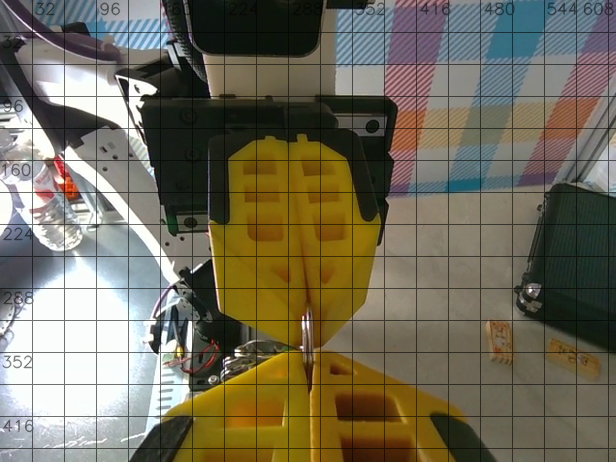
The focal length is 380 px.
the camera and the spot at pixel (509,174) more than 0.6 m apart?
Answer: Yes.
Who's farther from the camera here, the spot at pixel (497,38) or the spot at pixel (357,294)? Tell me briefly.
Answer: It would be the spot at pixel (497,38).
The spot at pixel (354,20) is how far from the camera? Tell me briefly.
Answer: Looks like 0.575 m.
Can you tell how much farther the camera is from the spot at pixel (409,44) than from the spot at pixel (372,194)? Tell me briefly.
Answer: 0.495 m farther.
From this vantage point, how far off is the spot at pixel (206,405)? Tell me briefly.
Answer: Around 0.067 m.
